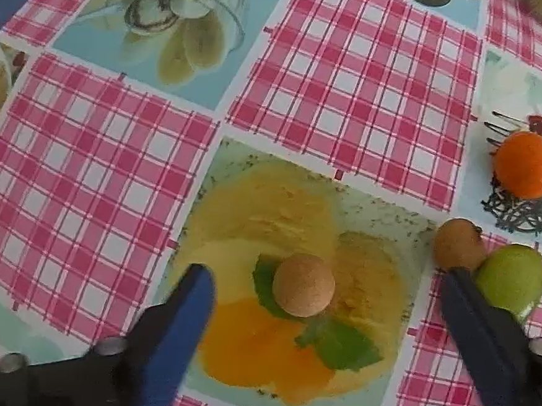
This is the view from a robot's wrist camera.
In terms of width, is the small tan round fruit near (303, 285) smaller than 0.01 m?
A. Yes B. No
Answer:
B. No
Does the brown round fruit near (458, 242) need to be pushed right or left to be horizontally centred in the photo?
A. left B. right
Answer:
A. left
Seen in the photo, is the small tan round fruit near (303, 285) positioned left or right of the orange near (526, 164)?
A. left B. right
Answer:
A. left
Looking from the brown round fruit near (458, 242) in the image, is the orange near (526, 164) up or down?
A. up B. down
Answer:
A. up
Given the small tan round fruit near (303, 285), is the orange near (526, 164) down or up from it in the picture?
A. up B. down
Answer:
A. up
